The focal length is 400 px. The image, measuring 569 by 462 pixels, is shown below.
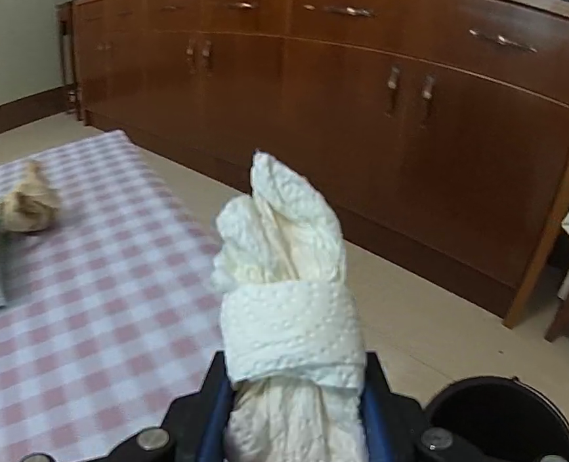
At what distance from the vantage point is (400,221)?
39.29 inches

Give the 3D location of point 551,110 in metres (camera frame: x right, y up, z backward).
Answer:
(0.527, 0.252, -0.644)

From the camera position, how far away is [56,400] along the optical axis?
0.18 m

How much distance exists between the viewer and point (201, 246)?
31.6 cm

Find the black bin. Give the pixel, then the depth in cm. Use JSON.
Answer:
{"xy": [501, 426], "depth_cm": 47.3}

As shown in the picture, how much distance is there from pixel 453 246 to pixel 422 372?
12.98 inches

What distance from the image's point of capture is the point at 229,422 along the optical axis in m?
0.09

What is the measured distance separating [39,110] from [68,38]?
52.5 cm

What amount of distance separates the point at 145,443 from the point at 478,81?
34.17 inches

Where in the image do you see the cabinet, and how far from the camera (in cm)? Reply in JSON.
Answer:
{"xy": [491, 50], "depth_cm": 68.3}

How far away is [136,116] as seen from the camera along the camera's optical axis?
1677mm

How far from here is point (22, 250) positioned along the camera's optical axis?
305 millimetres

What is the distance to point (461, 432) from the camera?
0.50m

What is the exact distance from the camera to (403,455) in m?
0.07

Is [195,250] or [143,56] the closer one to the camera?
[195,250]

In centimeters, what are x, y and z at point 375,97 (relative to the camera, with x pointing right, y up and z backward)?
(21.6, 32.3, -91.1)

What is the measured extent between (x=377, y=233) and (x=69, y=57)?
2.19 m

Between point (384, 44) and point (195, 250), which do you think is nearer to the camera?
point (195, 250)

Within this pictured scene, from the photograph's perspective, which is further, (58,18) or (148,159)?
(58,18)
